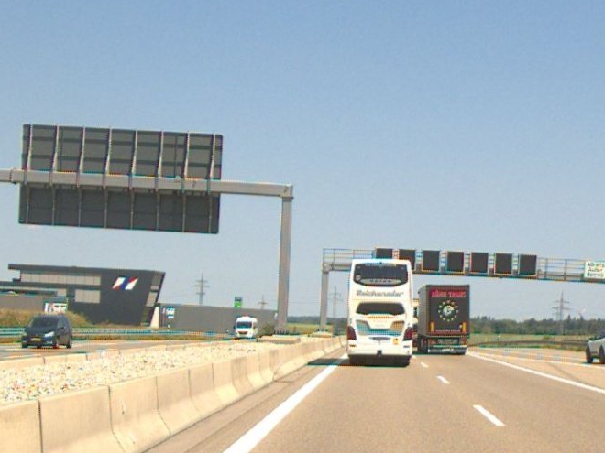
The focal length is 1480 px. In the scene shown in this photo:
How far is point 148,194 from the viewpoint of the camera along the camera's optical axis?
217 feet

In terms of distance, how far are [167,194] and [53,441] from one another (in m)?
52.9

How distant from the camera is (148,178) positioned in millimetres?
66329

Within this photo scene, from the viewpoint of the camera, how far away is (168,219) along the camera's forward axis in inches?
2605

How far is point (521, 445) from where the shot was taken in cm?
1987

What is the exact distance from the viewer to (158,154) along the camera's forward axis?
218 feet

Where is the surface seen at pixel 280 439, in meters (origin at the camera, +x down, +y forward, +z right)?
(2.77, 20.02, -0.29)

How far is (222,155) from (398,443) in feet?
154

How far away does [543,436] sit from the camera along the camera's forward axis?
21540 mm

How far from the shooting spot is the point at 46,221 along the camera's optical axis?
218 ft

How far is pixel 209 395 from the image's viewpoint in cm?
2596

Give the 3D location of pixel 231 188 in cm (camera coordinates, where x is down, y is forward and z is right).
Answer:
(-153, 6531, -306)

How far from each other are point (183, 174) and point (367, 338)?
1444cm

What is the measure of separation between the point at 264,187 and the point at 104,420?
4946 centimetres

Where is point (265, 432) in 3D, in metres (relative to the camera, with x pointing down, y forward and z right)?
(2.90, 21.85, -0.54)

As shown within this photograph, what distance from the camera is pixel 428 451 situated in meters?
18.7

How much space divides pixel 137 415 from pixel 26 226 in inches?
1953
